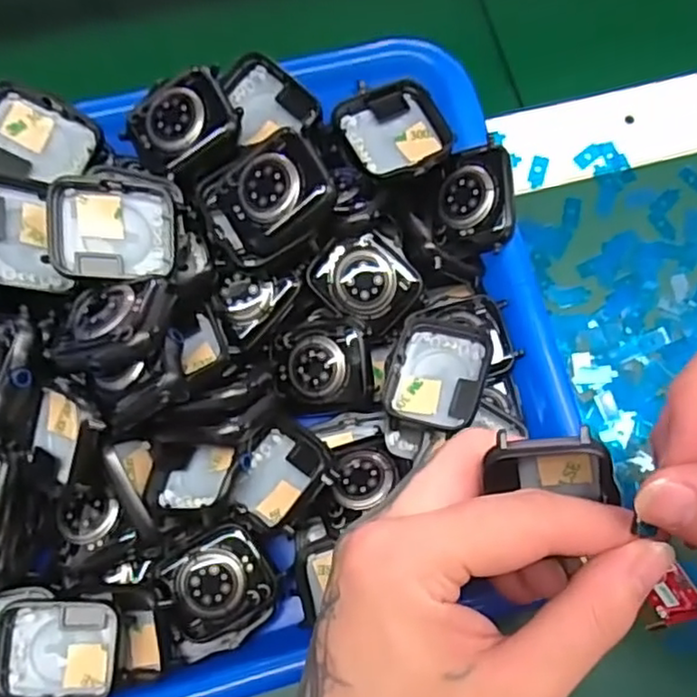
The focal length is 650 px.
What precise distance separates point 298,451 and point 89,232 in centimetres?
11.3

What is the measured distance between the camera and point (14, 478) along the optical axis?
252 millimetres

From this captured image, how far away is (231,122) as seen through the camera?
286 millimetres

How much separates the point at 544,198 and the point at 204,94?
0.499ft

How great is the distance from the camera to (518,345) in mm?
269

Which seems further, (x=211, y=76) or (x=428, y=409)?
(x=211, y=76)

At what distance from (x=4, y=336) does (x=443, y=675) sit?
0.20 metres

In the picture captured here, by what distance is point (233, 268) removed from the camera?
0.28 m

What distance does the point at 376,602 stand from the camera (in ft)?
0.49

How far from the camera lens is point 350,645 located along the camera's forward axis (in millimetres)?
152

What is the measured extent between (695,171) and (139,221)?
25.2 centimetres

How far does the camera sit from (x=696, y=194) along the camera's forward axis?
0.31 meters

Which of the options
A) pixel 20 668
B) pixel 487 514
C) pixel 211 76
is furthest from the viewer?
pixel 211 76

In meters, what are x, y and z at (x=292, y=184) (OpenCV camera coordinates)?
(-0.019, -0.058, 0.262)

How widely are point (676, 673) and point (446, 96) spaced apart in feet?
0.88

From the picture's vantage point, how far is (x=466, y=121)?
300 millimetres

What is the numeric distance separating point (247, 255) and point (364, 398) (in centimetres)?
7.1

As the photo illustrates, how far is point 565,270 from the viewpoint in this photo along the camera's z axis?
0.30 metres

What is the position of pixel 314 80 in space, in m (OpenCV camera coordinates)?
(-0.011, -0.109, 0.304)

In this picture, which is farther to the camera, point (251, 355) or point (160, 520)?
point (251, 355)

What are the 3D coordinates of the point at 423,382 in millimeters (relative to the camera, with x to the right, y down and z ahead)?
(31, 14, 262)

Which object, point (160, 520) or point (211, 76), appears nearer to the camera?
point (160, 520)

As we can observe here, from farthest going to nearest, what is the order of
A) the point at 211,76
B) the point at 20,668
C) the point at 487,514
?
the point at 211,76
the point at 20,668
the point at 487,514
